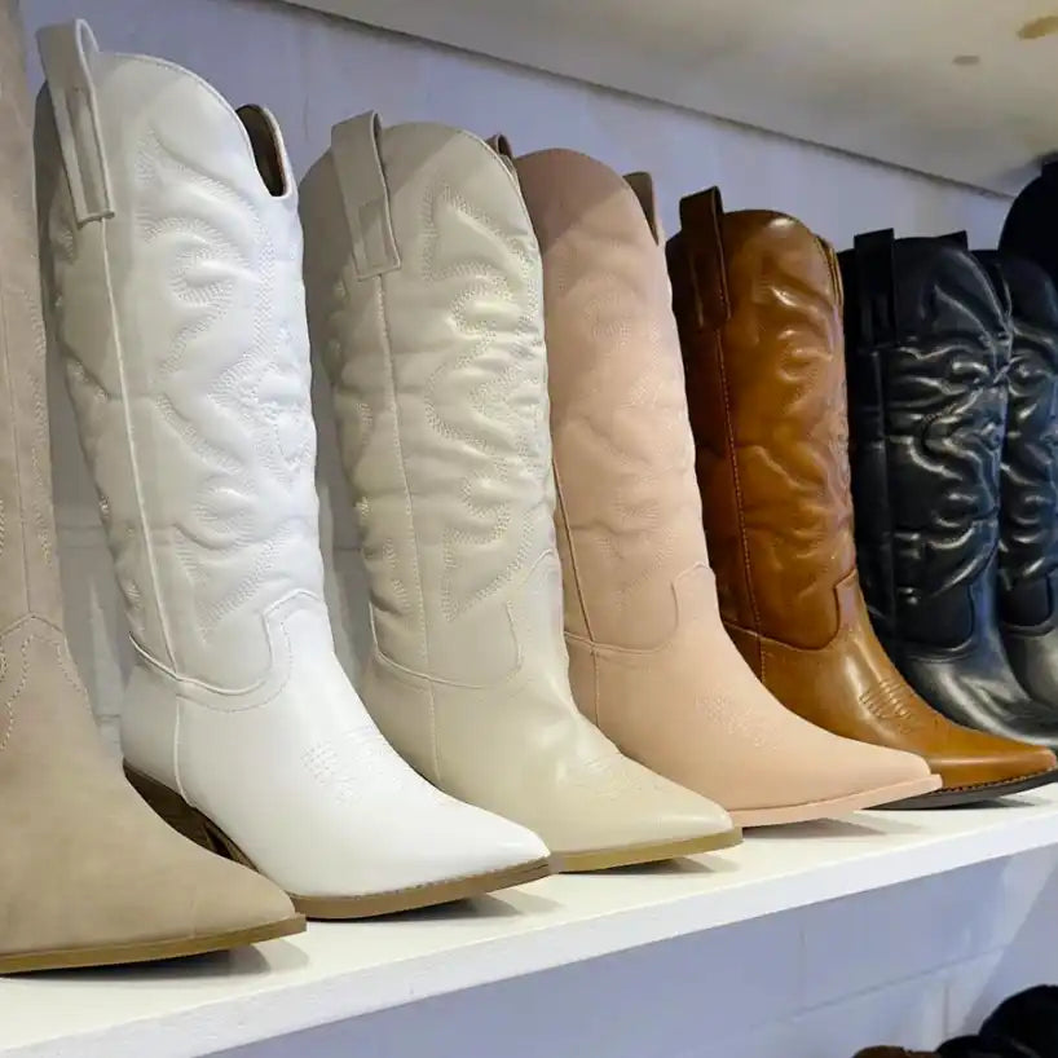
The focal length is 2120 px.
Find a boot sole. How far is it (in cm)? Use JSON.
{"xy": [331, 904], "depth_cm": 92.9}
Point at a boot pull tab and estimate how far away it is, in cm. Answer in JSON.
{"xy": [78, 114], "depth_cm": 98.1}
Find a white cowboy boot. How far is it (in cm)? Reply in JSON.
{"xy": [228, 494], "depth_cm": 97.8}
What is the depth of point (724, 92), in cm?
143.8
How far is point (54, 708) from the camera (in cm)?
92.0
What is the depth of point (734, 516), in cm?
124.9
